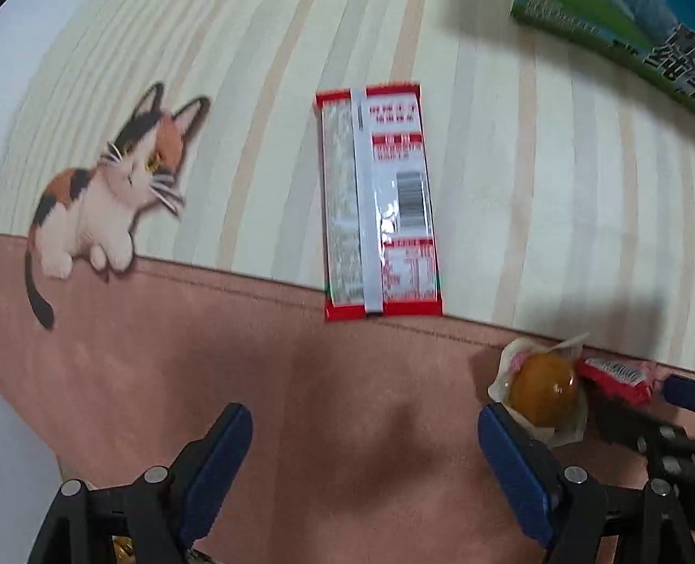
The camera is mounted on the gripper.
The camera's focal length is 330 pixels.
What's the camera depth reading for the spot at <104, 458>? 20.5 centimeters
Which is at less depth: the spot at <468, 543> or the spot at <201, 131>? The spot at <468, 543>
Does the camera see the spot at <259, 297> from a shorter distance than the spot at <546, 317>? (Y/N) N
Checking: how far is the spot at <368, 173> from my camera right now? 17.1 centimeters
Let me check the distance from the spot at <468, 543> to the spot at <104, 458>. 30.2 centimeters
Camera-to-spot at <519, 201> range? 15.8 centimeters
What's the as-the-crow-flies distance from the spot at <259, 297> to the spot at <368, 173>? 9.1 centimeters
